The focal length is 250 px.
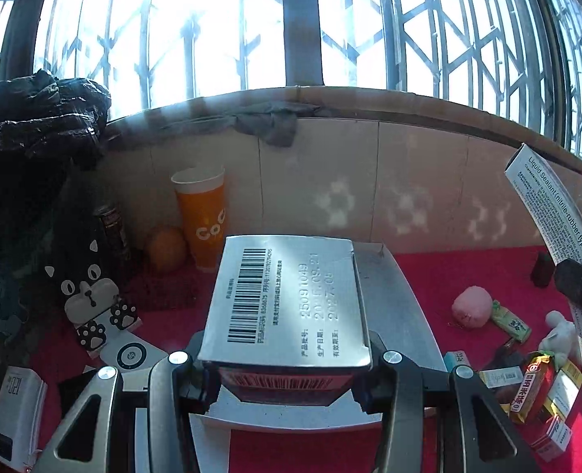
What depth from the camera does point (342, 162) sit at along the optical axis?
40.1 cm

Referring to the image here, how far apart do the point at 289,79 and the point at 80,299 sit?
551 millimetres

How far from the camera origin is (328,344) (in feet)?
0.216

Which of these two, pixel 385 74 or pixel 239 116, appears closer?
pixel 239 116

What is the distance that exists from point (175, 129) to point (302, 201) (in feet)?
0.823

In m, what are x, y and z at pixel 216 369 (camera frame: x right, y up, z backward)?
(-0.022, -0.040, -0.065)

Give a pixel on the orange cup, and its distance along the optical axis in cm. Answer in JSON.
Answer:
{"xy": [202, 221], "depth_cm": 36.6}

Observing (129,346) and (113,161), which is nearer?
(129,346)

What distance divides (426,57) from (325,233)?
0.590 meters

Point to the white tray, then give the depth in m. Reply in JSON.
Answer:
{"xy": [406, 293], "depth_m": 0.323}

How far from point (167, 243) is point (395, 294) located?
1.198 ft

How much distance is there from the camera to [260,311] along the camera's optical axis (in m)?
0.072

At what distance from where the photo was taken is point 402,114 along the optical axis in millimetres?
391

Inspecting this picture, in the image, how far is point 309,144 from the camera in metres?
0.388

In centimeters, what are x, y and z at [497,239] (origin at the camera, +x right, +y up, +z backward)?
(50.5, -0.4, -46.7)

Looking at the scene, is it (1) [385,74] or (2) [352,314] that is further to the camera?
(1) [385,74]

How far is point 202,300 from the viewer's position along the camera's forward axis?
0.355m

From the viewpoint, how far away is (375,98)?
0.378m

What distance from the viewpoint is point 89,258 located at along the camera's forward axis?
11.43 inches
